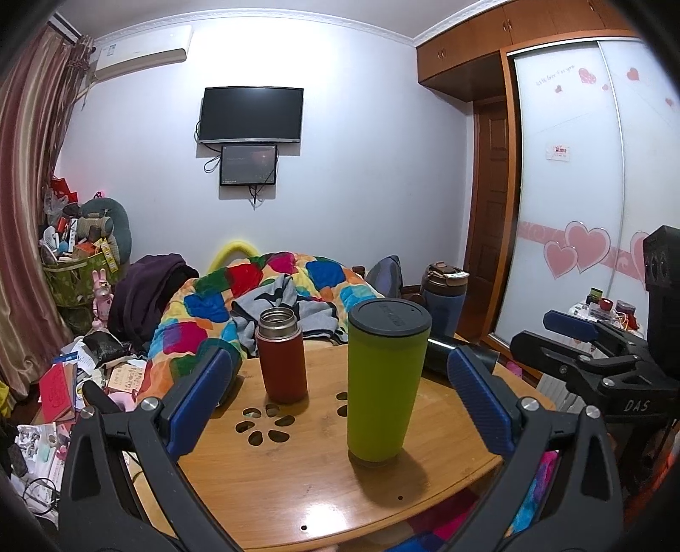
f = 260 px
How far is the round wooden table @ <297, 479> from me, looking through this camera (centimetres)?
21.0 cm
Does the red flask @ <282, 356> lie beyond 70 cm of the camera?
no
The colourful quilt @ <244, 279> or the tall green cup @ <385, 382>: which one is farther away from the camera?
the colourful quilt
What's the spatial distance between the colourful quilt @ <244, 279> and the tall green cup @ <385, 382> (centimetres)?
83.1 cm
